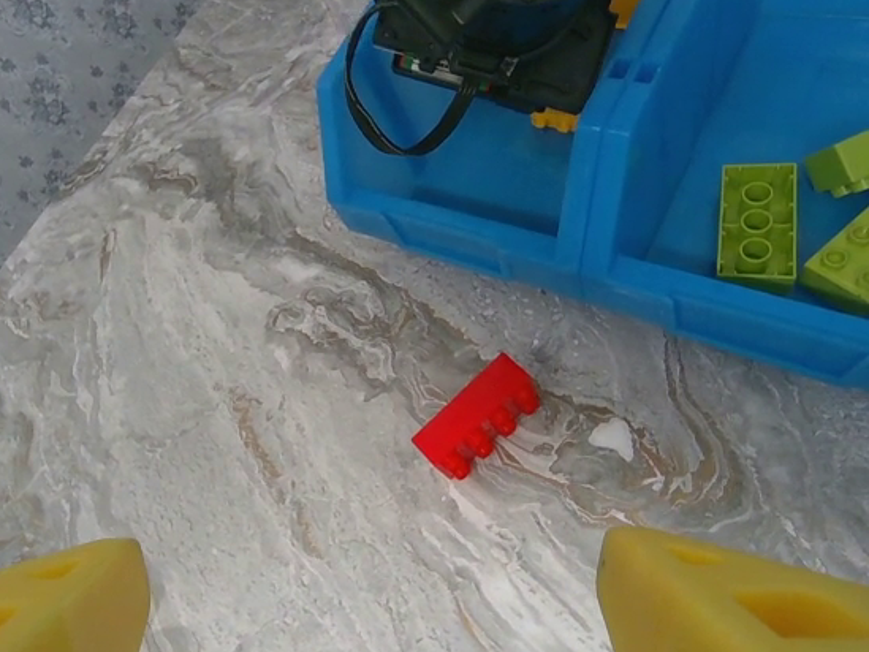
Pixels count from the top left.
the red lego near (483, 413) longest visible dimension (m) = 0.062
the lime green lego near (758, 255) depth estimate (m) = 0.292
the red lego near (483, 413) real width (m) = 0.028
distance the lime green brick near (834, 272) to the lime green lego near (758, 255) (m) = 0.031
